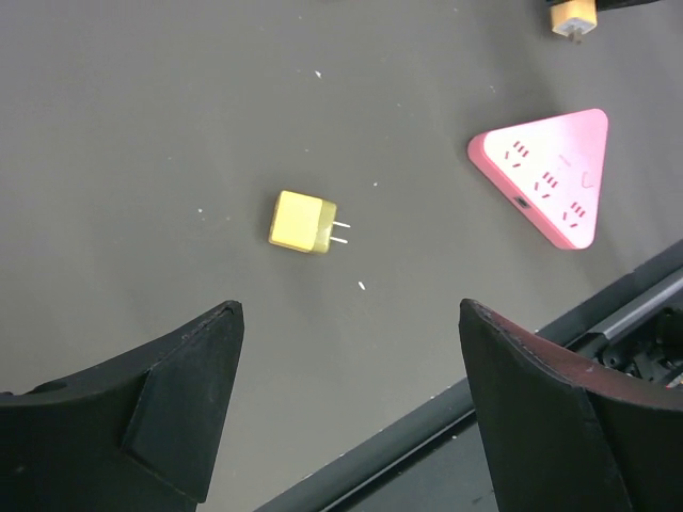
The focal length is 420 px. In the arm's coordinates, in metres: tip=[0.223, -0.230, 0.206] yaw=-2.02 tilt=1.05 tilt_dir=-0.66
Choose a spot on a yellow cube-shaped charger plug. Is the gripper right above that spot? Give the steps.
Yellow cube-shaped charger plug: at (304, 218)
Spot straight below the gripper: (270, 312)
Offset right in the image ~ 0.020 m
Offset up in the image ~ 0.072 m
Image right, in the arm's axes = (cos(yaw), sin(yaw)) = (cos(-2.02), sin(-2.02)) = (-0.434, -0.901)
Image up, in the arm's axes = (-sin(yaw), cos(yaw)) = (0.901, -0.434)
Move = offset right * image right + offset up * image up = 0.020 * (-0.434, -0.901) + 0.072 * (0.901, -0.434) = (0.056, -0.049) m
New position = tip + move = (0.223, -0.230) + (0.056, -0.049) = (0.279, -0.279) m
Distance to move = sqrt(0.056**2 + (-0.049)**2) = 0.074 m
Lined up (within 0.02 m)? 0.074 >= 0.02, so no
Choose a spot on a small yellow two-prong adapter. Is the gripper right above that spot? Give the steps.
Small yellow two-prong adapter: at (574, 16)
Spot straight below the gripper: (270, 312)
Offset right in the image ~ 0.276 m
Offset up in the image ~ 0.284 m
Image right, in the arm's axes = (cos(yaw), sin(yaw)) = (cos(-2.02), sin(-2.02)) = (-0.434, -0.901)
Image up, in the arm's axes = (-sin(yaw), cos(yaw)) = (0.901, -0.434)
Move = offset right * image right + offset up * image up = 0.276 * (-0.434, -0.901) + 0.284 * (0.901, -0.434) = (0.136, -0.372) m
New position = tip + move = (0.223, -0.230) + (0.136, -0.372) = (0.359, -0.602) m
Distance to move = sqrt(0.136**2 + (-0.372)**2) = 0.396 m
Lined up (within 0.02 m)? 0.396 >= 0.02, so no
